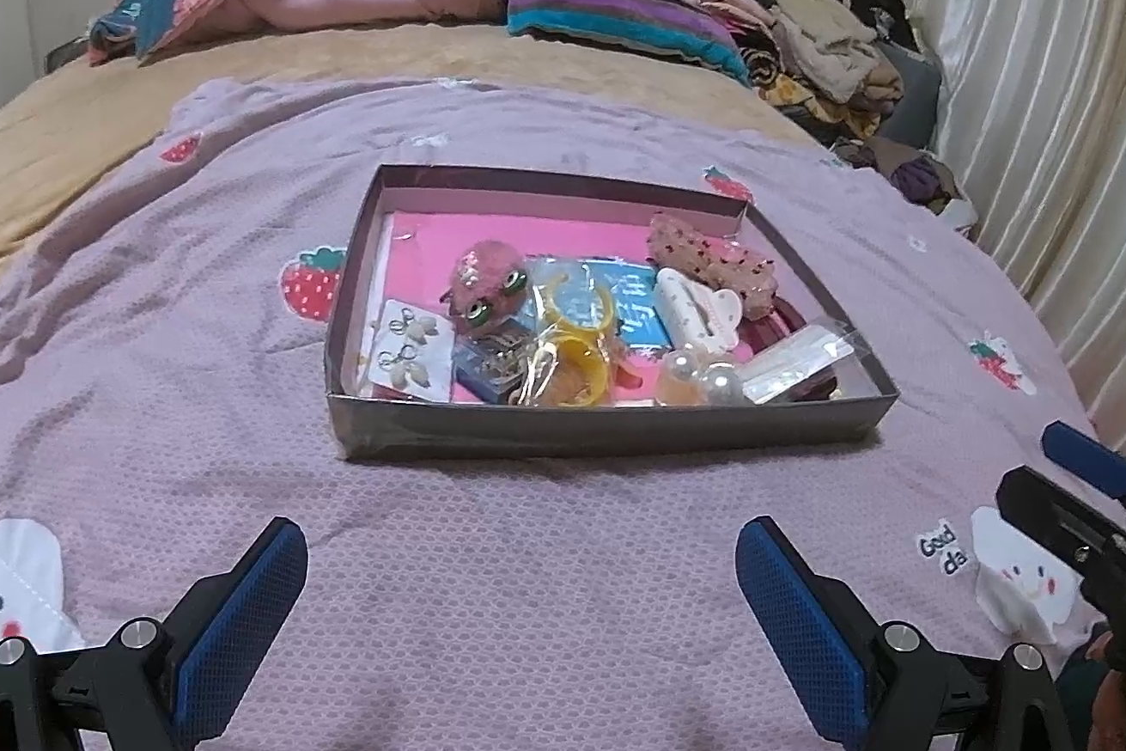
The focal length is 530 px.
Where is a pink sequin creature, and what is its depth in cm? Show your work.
Pixel: (487, 291)
Endpoints: (448, 311), (523, 261)
Span in the image = sqrt((523 - 448)^2 + (311 - 261)^2) = 90 px
Real span: about 4.4 cm
Distance from the camera = focal length * real span / span in the image = 530 * 4.4 / 90 = 25.9 cm
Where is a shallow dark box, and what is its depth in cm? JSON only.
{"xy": [373, 427], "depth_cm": 20.8}
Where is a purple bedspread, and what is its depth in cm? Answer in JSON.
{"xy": [520, 695], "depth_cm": 16.1}
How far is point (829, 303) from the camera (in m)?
0.316
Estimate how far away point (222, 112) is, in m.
0.465
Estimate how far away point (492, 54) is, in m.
0.828
